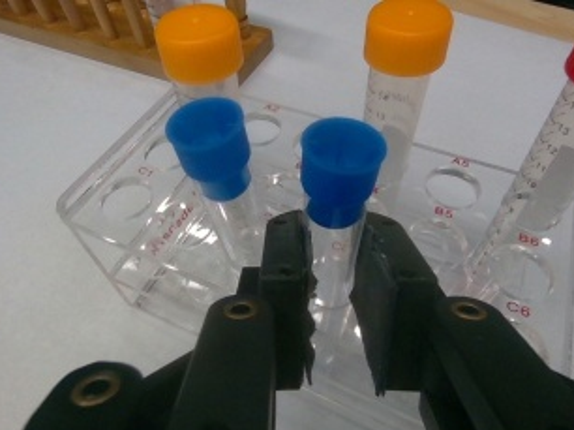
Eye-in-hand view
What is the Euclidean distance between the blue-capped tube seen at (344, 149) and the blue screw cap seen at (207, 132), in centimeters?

around 2.8 cm

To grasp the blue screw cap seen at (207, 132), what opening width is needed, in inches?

around 0.6 in

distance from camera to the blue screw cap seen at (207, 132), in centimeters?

around 7.8 cm

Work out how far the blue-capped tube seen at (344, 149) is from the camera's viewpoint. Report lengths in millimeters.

around 65 mm

